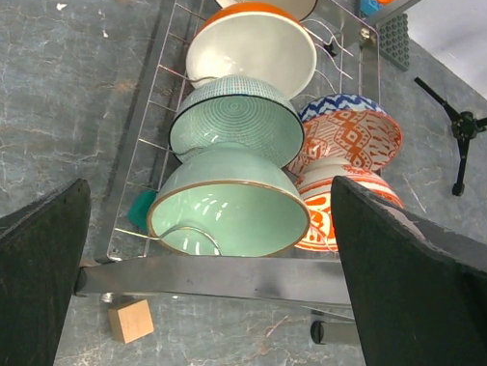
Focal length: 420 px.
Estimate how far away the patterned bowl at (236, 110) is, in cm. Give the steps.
Actual span ~ 9.8 cm
Edges: (175, 116), (300, 123)
Span in the image = sqrt((300 - 175)**2 + (123 - 116)**2) = 125 px
Distance = focal length * actual span / span in the image = 420 * 9.8 / 125 = 32.9 cm
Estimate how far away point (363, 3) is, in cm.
67.8
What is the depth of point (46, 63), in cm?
37.0
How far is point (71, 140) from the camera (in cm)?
36.1
